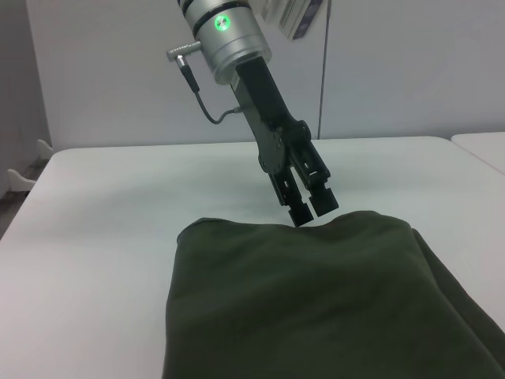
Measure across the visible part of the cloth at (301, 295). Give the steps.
Actual size: about 23.7 cm
Edges: (169, 295), (468, 295)
Size in pixels = 468 - 169 = 299 px
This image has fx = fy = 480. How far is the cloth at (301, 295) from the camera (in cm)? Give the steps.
Distance = focal length * actual size / size in pixels = 480 * 23.7 / 299 = 38.0 cm
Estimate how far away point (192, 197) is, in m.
0.568
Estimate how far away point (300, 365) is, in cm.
31.3
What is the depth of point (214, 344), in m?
0.325
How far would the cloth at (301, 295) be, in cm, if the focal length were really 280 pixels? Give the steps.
Distance = focal length * actual size / size in pixels = 280 * 23.7 / 299 = 22.2 cm
